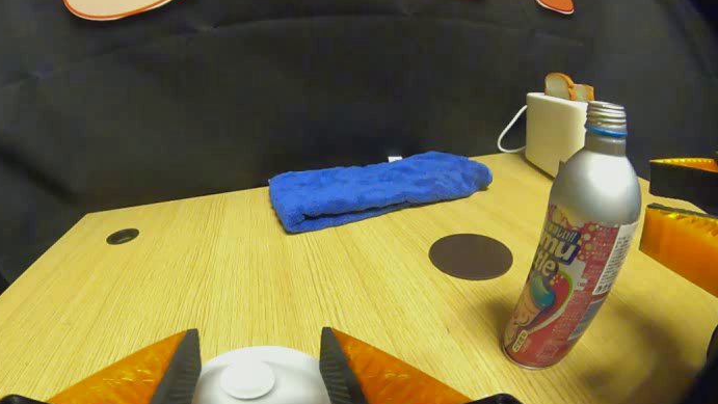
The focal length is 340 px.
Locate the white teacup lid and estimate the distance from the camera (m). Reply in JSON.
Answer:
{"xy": [258, 403], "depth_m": 0.109}

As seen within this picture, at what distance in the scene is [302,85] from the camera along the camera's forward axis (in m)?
0.52

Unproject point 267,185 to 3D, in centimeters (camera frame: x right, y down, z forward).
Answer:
(-16.6, -3.5, 59.1)

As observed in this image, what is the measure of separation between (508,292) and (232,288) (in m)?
0.28

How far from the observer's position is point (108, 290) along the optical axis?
0.934ft

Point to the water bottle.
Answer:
(574, 247)

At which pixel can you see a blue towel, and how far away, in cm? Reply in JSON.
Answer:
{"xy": [377, 187], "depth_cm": 46.6}

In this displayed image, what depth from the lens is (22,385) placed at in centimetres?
12.4

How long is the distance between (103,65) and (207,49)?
0.595 feet

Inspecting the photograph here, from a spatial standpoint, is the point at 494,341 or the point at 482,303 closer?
the point at 494,341

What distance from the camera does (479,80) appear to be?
580 mm

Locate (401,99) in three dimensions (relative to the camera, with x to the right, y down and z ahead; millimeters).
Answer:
(87, -207, 579)

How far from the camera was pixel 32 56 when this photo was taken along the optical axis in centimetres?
30.3

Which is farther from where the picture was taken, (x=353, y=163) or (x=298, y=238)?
(x=353, y=163)

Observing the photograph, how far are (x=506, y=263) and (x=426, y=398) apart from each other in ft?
0.89

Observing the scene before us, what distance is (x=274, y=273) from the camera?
33.7cm

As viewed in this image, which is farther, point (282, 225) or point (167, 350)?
point (282, 225)

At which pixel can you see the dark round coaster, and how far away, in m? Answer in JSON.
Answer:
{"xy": [470, 257], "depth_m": 0.348}

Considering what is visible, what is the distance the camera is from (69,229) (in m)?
0.47

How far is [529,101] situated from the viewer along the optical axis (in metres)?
0.58

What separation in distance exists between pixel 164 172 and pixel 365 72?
40.8cm
